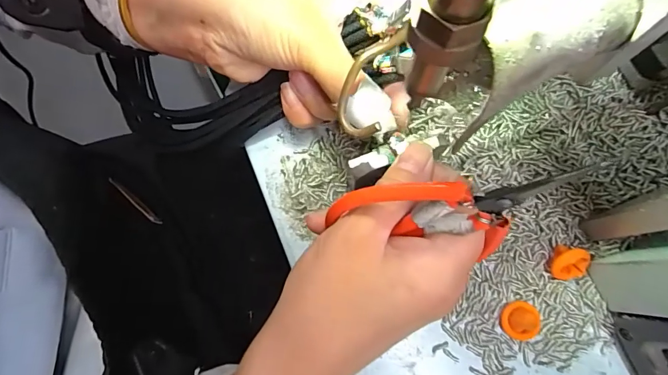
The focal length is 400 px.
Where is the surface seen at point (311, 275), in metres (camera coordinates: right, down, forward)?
(-0.009, 0.036, 0.162)

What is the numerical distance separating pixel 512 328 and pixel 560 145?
108 millimetres

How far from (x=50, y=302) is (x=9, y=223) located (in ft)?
0.14

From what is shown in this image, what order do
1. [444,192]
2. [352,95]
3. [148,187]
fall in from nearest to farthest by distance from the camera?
[444,192]
[352,95]
[148,187]

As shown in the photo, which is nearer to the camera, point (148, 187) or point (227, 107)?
point (227, 107)

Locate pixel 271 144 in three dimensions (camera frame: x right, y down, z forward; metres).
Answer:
(-0.037, -0.025, 0.241)

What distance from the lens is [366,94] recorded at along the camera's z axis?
0.18 metres

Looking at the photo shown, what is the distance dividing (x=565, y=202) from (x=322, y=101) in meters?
0.15

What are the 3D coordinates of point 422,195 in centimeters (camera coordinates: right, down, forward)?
(3.3, 0.3, 15.0)

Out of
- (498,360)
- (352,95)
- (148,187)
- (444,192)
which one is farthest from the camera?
(148,187)

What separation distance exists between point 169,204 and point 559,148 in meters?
0.36

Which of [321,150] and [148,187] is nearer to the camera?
[321,150]

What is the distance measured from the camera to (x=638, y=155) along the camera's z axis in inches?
9.18

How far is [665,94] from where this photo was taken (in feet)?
0.79

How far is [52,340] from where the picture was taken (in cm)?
19.4

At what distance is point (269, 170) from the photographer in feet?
0.78

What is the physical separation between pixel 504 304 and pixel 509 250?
2.9cm

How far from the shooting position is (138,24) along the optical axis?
0.688 feet

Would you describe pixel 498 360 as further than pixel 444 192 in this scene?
Yes

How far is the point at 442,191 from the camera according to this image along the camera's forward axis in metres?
0.15

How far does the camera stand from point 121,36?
0.22 metres

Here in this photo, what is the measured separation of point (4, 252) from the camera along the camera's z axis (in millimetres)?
188

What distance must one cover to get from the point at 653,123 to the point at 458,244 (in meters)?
0.17
